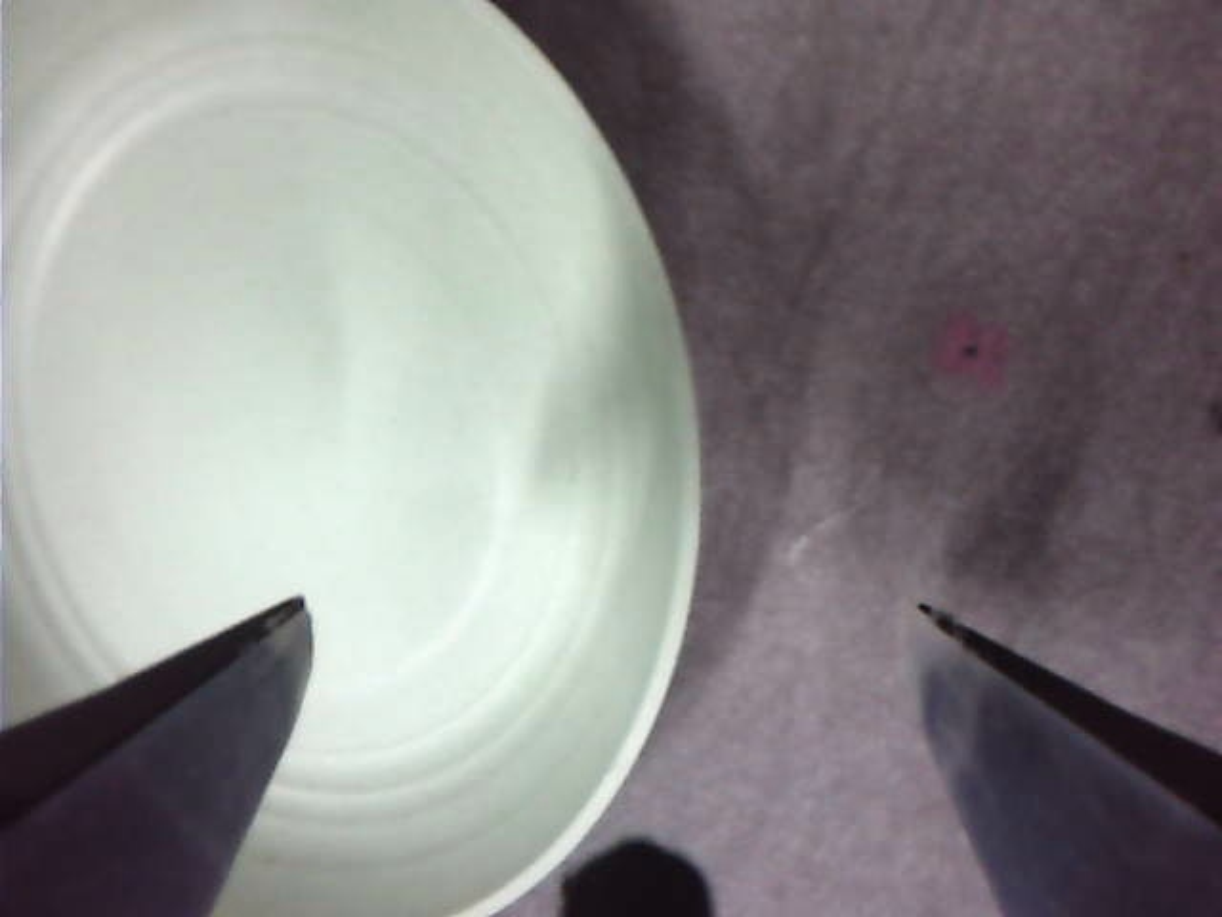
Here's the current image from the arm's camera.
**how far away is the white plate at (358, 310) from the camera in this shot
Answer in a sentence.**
The distance between the camera and the white plate at (358, 310) comes out to 7.1 in.

